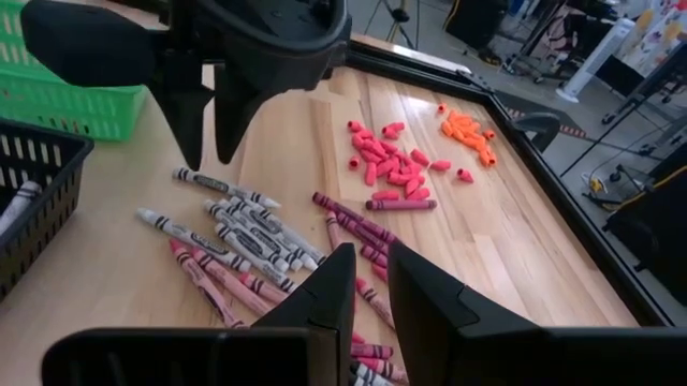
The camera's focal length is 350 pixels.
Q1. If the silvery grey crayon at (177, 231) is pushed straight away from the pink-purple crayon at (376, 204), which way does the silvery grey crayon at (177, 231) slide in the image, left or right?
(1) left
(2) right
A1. 1

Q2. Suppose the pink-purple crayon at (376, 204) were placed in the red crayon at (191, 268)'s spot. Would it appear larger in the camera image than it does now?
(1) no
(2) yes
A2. 2

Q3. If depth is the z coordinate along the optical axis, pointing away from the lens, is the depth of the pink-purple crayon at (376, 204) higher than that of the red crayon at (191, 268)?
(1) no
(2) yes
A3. 2

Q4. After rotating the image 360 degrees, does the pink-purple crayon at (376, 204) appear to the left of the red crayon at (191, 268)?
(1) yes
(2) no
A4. 2

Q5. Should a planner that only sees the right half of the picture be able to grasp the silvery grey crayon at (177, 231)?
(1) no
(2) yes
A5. 1

